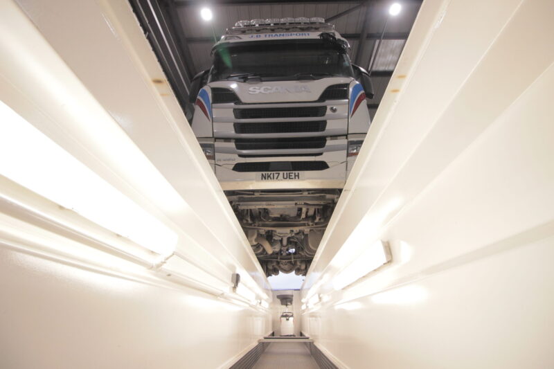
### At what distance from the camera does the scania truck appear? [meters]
4.1m

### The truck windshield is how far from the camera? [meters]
4.7m

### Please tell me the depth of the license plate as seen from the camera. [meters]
3.9m

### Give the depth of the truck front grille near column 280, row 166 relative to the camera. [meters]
4.0m

